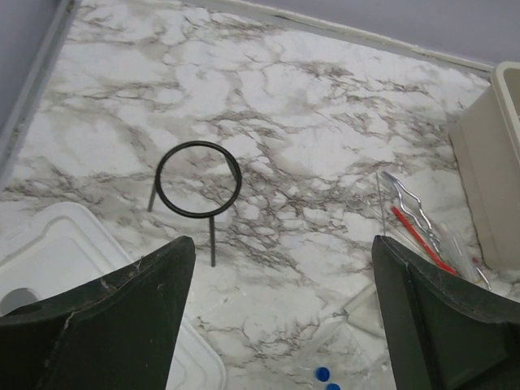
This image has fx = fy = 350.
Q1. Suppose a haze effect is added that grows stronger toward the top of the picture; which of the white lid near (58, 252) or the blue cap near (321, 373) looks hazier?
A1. The white lid

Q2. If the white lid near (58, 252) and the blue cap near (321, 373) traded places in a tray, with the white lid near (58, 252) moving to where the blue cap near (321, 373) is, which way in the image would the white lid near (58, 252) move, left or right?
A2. Right

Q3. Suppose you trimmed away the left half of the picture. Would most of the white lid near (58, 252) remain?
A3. No

